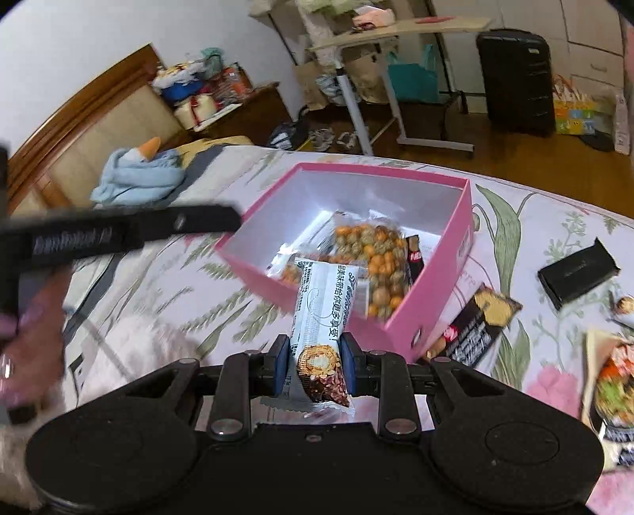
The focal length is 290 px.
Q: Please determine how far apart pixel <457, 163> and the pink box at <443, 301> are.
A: 42.6 inches
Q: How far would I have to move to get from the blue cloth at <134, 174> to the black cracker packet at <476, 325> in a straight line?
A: 42.6 inches
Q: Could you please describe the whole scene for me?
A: A black gripper holds a wrapped snack over a bed with a floral cover, where a pink box and several other packaged snacks are lying. Part of a hand and another black device show at the left edge. Behind the bed are a wooden headboard, a cluttered nightstand, a small desk and a black suitcase on a wooden floor.
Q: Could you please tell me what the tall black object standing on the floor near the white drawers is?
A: A black suitcase.
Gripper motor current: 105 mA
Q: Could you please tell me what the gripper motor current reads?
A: The gripper motor current reads 105 mA.
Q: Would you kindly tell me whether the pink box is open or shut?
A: The pink box is open.
